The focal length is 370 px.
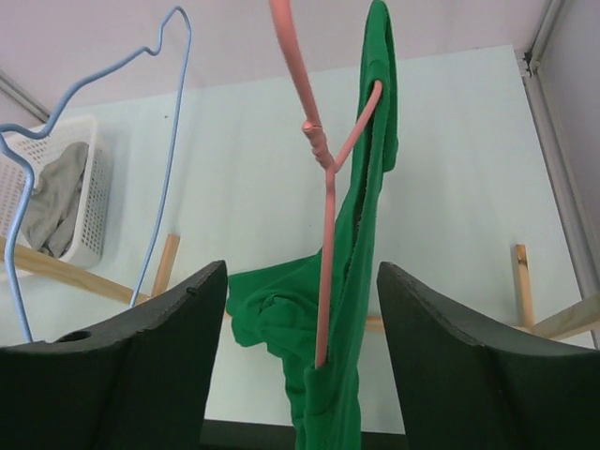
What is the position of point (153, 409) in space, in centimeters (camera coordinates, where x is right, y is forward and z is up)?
(-3.3, 7.8, -3.9)

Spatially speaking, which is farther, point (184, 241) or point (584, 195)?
point (184, 241)

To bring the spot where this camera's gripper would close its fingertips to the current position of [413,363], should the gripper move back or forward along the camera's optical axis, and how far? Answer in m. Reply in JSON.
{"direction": "back", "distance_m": 0.049}

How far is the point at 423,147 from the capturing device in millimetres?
682

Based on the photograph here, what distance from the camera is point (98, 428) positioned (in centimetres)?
6.3

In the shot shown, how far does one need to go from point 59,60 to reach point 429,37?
2.702ft

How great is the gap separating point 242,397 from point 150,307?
526mm

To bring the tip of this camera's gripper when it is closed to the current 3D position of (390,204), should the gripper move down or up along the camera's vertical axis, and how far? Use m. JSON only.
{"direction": "up", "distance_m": 0.056}

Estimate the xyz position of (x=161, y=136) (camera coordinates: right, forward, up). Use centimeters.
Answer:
(-33.2, 85.0, 21.2)

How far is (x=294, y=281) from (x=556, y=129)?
53.9 centimetres

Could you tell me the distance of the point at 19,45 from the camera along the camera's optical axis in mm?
801

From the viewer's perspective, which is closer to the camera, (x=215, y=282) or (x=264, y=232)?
(x=215, y=282)

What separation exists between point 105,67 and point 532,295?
0.98m

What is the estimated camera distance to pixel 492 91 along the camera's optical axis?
70.1 centimetres

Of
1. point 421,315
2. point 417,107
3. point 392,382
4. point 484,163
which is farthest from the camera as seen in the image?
point 417,107

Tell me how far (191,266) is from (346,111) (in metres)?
0.44

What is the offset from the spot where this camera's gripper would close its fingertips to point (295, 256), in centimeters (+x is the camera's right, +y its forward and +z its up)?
(-1.4, 49.5, -3.4)

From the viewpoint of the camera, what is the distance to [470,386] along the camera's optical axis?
6.6 centimetres

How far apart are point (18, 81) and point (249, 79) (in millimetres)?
586

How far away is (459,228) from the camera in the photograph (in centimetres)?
60.4

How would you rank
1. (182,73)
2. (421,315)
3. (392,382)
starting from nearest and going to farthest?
1. (421,315)
2. (392,382)
3. (182,73)

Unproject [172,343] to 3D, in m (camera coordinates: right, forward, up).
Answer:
(-0.032, 0.090, -0.029)

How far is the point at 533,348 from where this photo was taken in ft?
0.21

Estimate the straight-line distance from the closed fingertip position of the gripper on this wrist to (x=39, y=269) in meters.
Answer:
0.40

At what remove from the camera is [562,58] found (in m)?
0.65

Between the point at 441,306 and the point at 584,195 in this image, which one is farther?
the point at 584,195

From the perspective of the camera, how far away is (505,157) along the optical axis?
0.64 m
